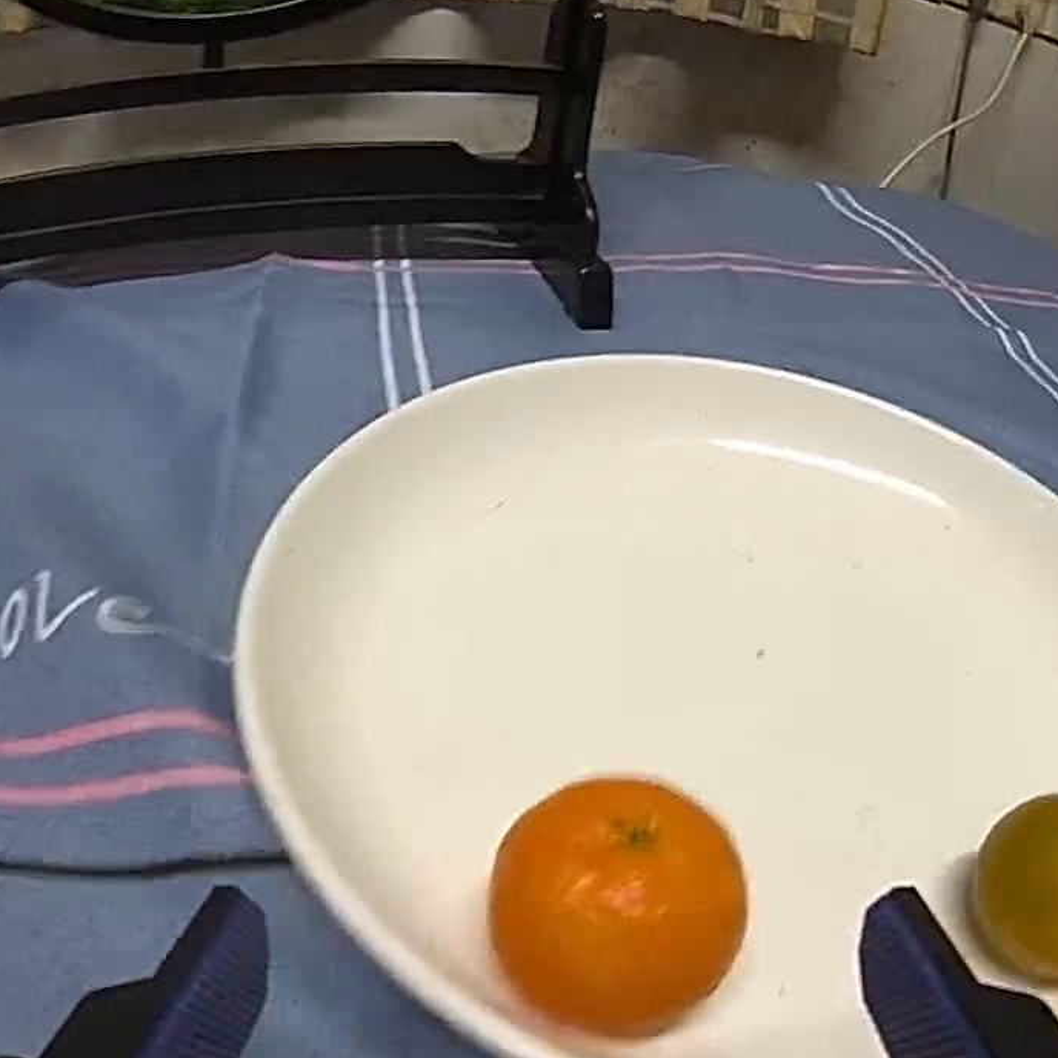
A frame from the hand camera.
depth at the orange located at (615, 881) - 15 cm
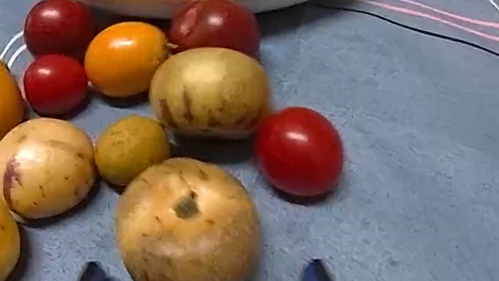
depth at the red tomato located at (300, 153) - 13 cm
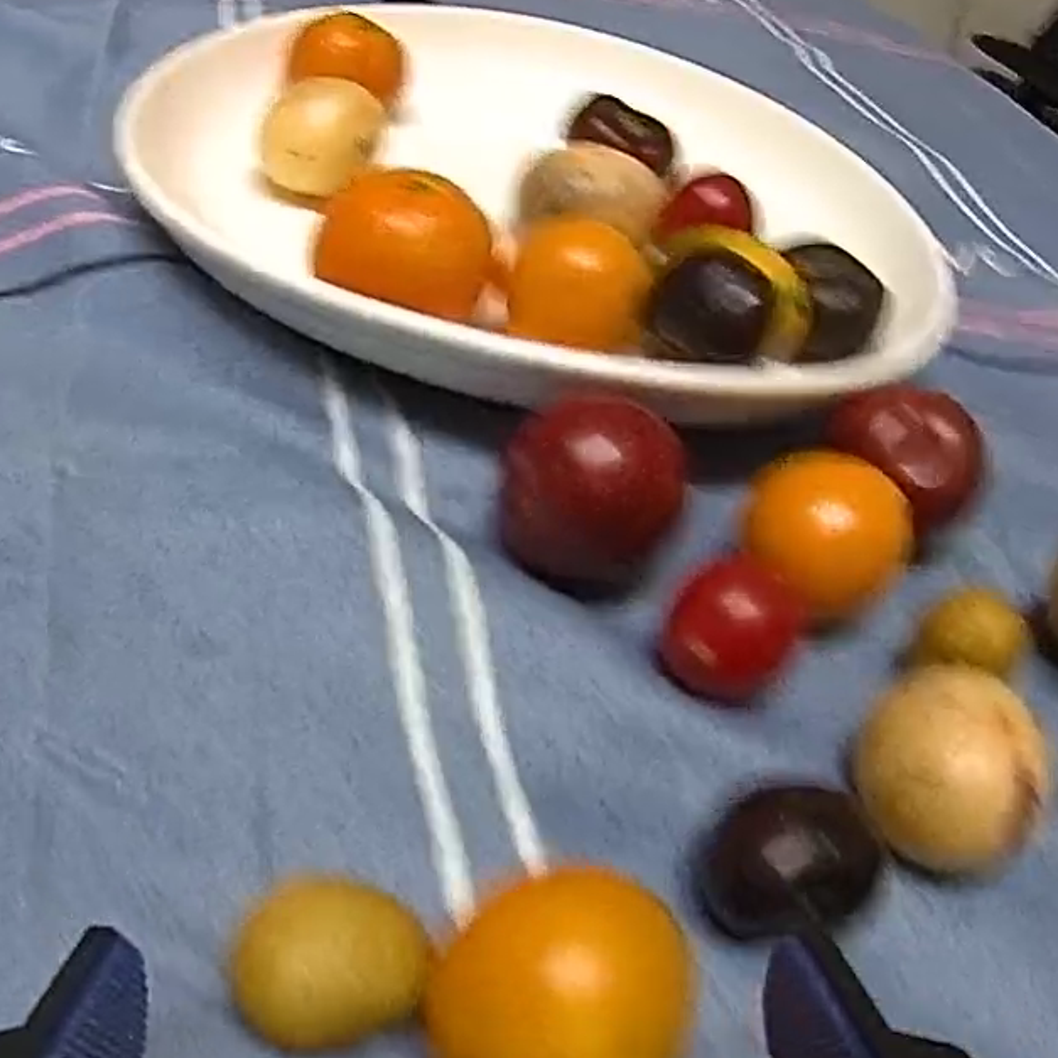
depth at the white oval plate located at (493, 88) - 35 cm
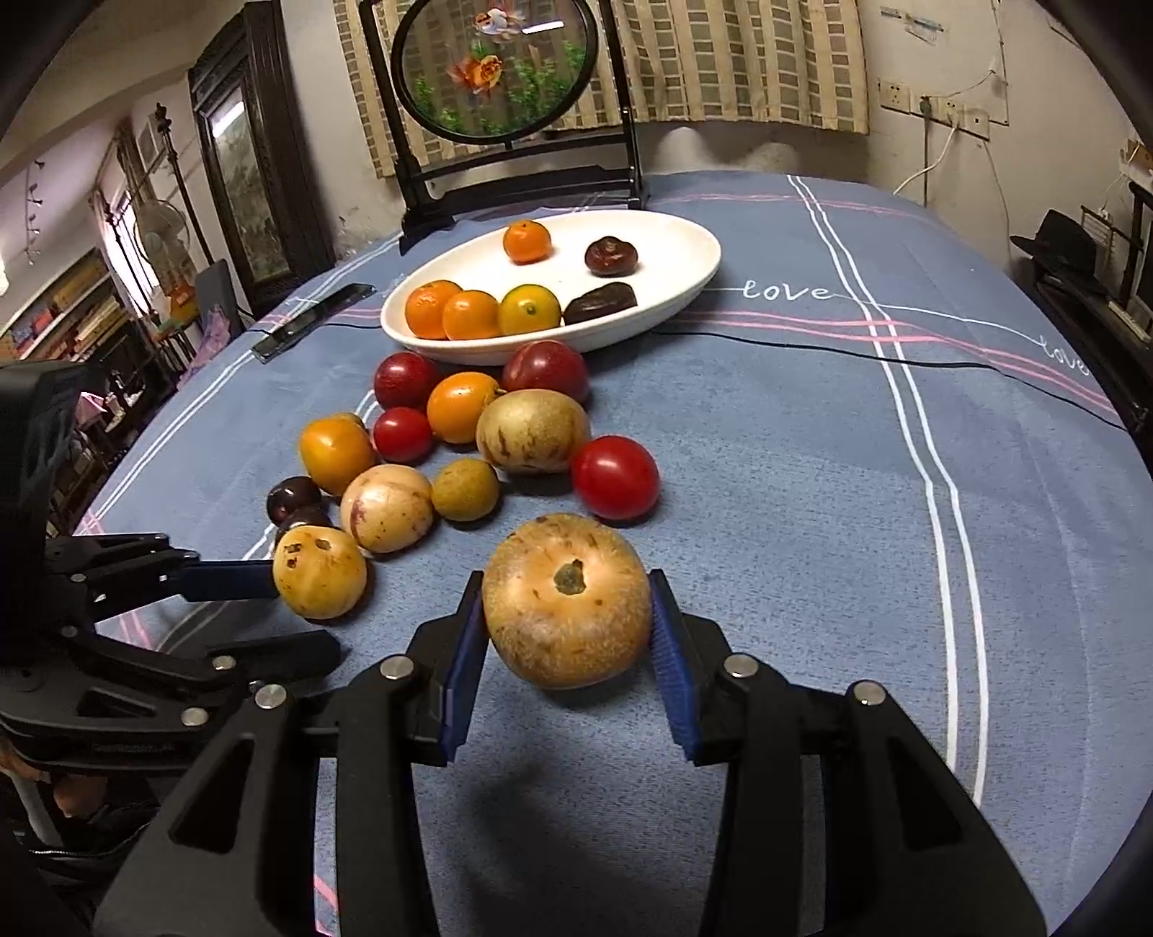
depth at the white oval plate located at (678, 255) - 31 cm
